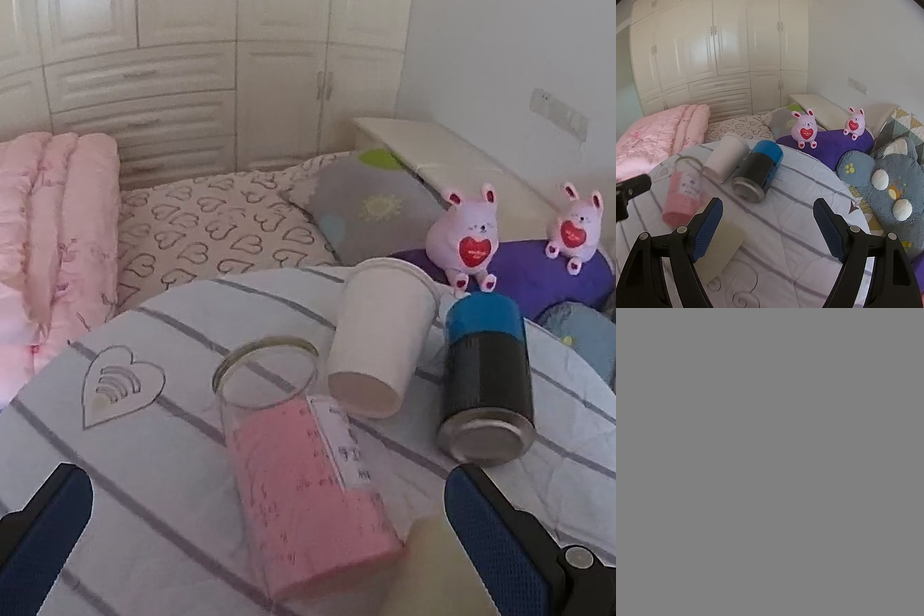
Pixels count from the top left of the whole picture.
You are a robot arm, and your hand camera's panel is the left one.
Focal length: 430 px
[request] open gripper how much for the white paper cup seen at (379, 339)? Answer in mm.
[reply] The true width of the white paper cup seen at (379, 339) is 57 millimetres.
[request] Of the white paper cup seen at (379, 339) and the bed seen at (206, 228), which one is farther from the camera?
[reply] Comparing the bed seen at (206, 228) with the white paper cup seen at (379, 339), the object at greater depth is the bed.
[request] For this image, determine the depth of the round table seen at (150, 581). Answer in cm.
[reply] The z-distance from the camera to the round table seen at (150, 581) is 19.1 centimetres.
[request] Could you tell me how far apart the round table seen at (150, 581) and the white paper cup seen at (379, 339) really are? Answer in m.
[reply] The direct distance between the round table seen at (150, 581) and the white paper cup seen at (379, 339) works out to 0.188 metres.
